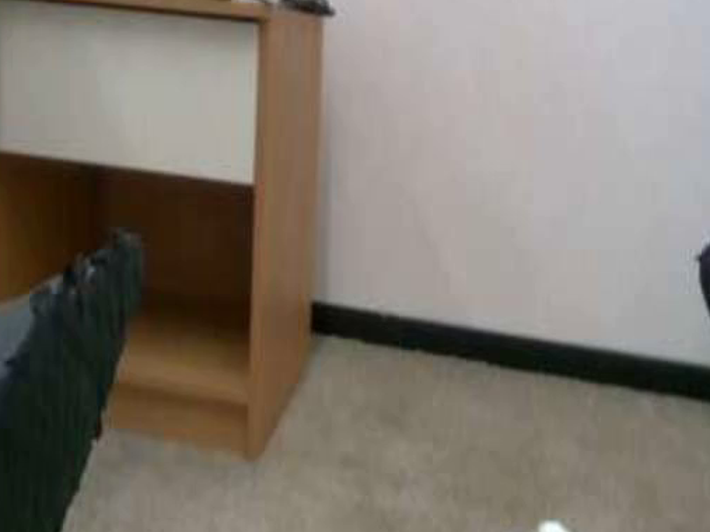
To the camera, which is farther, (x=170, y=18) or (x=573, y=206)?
(x=573, y=206)

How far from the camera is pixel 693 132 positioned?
1078 millimetres

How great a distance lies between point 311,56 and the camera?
3.307 feet

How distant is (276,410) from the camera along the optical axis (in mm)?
949

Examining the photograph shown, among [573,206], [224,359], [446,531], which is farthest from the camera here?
[573,206]

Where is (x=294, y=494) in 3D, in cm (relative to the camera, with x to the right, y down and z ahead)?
(-7.2, 20.8, 82.6)

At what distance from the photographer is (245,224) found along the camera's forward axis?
114.9 centimetres

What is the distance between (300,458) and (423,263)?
0.397 meters

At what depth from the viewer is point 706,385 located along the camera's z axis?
3.675 ft

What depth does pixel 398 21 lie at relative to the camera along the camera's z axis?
113.8cm

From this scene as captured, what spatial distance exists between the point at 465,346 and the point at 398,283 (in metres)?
0.143

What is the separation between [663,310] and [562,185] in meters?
0.229

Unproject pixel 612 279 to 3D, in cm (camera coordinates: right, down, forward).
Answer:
(43.3, 1.7, 113.0)

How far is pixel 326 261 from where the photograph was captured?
1.210 m

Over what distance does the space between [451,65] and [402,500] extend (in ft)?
1.855

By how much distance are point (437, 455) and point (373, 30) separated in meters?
0.547

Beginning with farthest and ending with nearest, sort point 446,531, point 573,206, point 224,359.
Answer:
point 573,206, point 224,359, point 446,531

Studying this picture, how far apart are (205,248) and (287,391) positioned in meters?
0.270

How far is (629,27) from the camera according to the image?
107.6 cm

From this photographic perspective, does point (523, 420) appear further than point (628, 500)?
Yes

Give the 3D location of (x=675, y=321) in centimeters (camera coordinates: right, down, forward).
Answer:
(53.6, 6.9, 112.1)

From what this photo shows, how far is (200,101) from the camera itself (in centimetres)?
80.9

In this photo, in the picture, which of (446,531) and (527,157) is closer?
(446,531)
